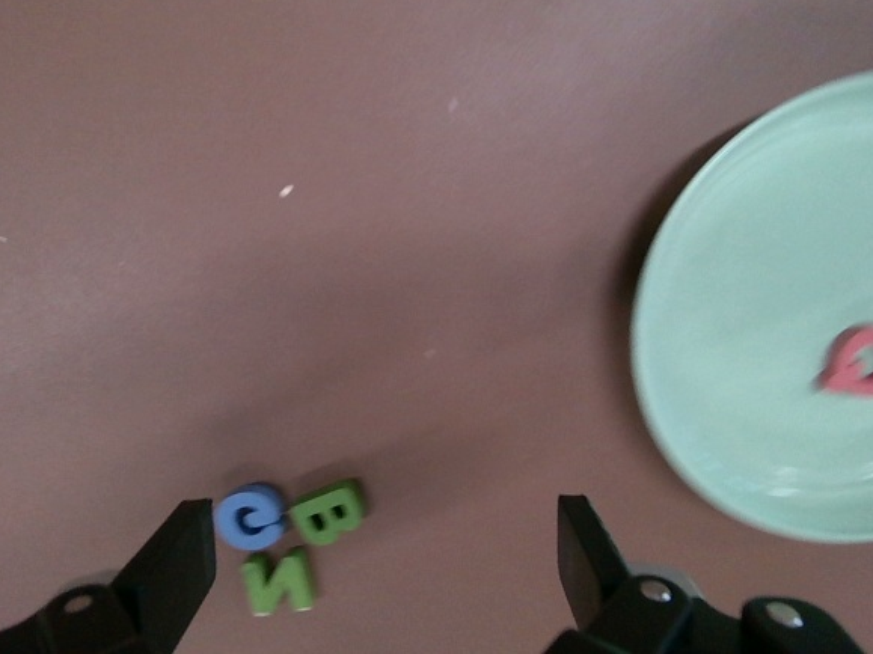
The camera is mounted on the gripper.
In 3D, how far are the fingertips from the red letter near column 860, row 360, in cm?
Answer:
23.3 centimeters.
